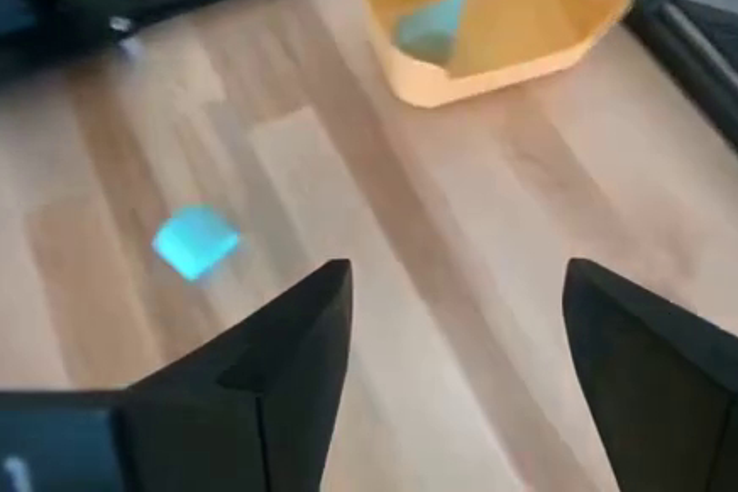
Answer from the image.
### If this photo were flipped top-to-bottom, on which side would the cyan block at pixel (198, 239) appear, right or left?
Left

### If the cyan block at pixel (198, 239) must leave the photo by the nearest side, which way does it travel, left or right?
Left

